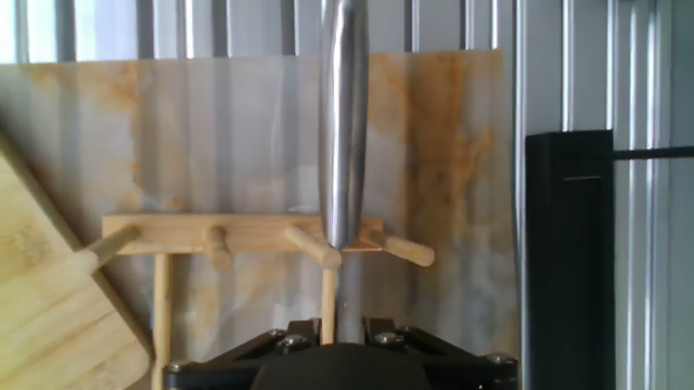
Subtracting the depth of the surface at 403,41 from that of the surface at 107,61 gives -0.050 m.
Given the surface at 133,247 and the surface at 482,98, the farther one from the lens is the surface at 482,98.
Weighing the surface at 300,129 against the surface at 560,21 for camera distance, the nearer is the surface at 300,129.
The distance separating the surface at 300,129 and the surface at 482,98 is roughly 0.128 m.
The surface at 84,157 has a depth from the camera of 0.267 m.
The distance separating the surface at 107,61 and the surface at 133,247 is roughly 0.103 m.
